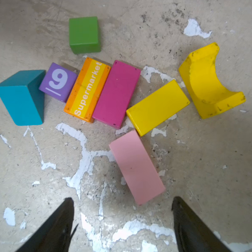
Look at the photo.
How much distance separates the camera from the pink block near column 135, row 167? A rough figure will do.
13 cm

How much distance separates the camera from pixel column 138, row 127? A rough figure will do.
14 cm

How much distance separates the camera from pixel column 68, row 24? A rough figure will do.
16 cm

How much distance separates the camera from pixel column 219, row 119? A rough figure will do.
15 cm

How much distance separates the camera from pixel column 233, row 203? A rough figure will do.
15 cm

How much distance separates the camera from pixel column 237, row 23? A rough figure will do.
17 cm

